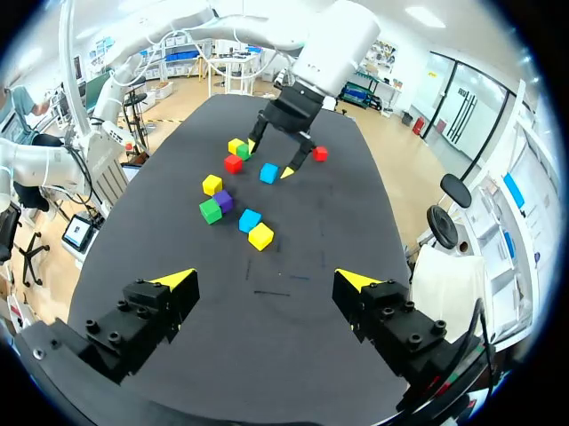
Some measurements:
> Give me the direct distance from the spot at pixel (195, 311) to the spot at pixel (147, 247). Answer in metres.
0.15 m
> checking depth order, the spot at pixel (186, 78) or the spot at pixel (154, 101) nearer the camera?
the spot at pixel (154, 101)
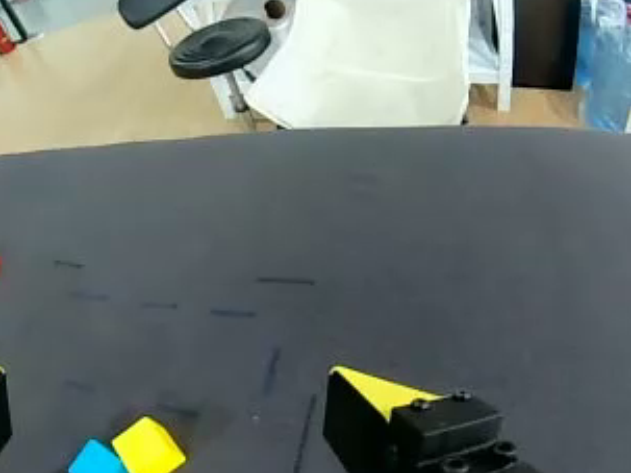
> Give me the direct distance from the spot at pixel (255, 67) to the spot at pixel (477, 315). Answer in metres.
1.20 m
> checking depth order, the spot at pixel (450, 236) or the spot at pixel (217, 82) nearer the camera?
the spot at pixel (450, 236)
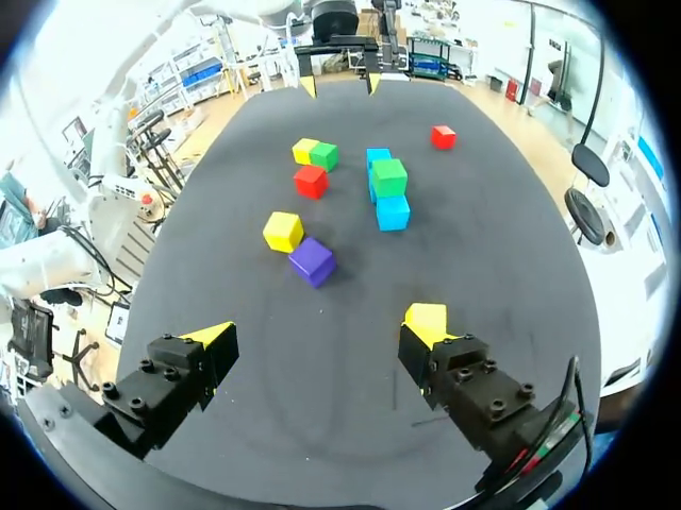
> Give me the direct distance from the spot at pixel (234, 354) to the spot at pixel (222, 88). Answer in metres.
4.79 m
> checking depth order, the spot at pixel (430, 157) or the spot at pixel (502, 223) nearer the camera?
the spot at pixel (502, 223)
